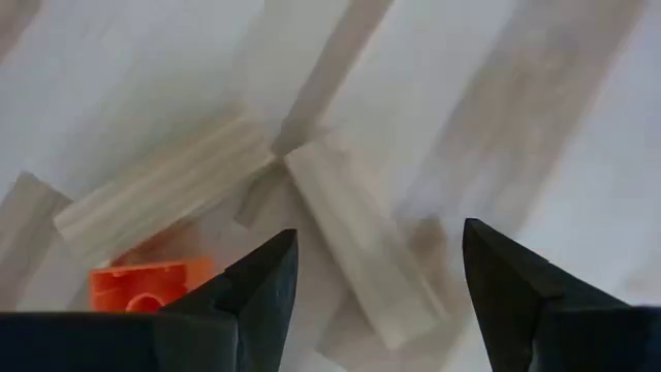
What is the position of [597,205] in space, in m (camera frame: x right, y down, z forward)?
(0.100, 0.007, 0.126)

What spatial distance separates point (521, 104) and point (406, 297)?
85mm

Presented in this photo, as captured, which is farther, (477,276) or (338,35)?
(338,35)

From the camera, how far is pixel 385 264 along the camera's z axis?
109 mm

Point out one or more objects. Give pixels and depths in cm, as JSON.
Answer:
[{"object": "orange block", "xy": [139, 287], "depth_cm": 10.2}]

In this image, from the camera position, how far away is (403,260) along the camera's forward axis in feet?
0.358

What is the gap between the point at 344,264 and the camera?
0.359 ft

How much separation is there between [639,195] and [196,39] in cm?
17.9

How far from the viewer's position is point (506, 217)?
12.5cm

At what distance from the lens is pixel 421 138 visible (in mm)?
126

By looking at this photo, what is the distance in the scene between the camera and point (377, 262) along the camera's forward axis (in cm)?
10.9

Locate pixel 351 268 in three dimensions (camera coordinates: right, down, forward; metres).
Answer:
(0.005, 0.026, 0.109)

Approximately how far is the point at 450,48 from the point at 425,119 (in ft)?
0.099

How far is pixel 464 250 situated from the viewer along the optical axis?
0.100 m

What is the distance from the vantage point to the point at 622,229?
12.5 cm

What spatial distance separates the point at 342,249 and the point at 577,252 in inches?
3.54

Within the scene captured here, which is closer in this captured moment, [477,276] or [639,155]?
[477,276]
